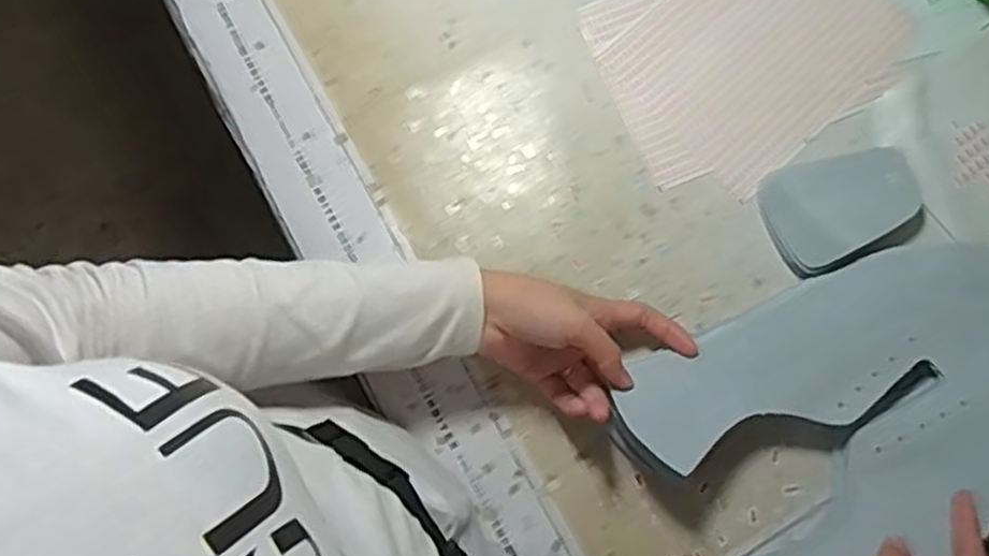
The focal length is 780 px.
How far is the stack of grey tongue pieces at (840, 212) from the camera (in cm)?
54.1
